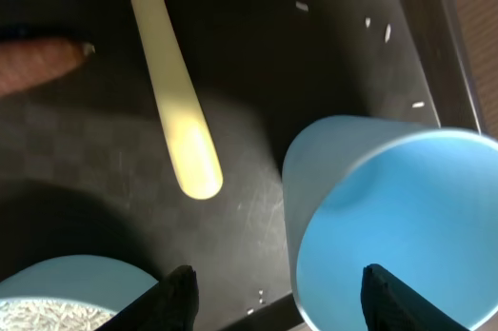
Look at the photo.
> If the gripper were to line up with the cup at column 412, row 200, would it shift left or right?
right
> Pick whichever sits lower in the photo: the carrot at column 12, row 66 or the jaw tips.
the jaw tips
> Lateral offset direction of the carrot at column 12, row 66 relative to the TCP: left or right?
left
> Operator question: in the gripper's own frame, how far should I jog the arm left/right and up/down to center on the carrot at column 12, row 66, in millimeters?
left: 103; up: 57
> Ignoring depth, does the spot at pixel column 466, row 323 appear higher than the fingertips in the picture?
no
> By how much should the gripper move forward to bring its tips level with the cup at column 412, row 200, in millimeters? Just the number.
44
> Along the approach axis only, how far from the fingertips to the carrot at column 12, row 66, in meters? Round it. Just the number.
0.06
